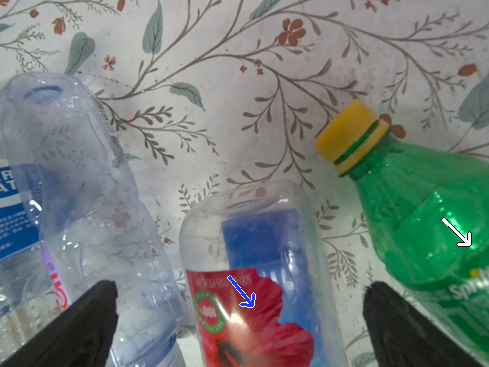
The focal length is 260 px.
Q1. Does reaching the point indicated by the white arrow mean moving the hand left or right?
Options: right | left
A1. right

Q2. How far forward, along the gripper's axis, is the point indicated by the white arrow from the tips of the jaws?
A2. 0.8 cm

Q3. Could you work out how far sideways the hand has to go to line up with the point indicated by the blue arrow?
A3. right 0.3 cm

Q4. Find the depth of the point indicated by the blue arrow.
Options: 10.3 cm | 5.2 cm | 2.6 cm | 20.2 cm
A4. 10.3 cm

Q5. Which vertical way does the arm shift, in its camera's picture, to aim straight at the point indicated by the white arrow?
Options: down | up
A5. up

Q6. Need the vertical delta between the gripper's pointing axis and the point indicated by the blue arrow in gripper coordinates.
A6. down 0.9 cm

